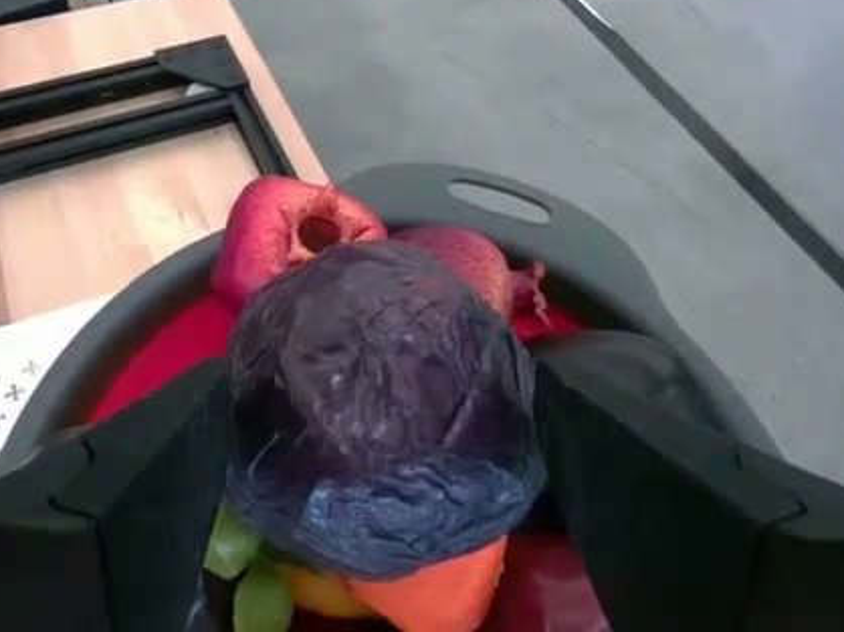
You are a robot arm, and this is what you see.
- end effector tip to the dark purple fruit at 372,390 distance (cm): 1.2
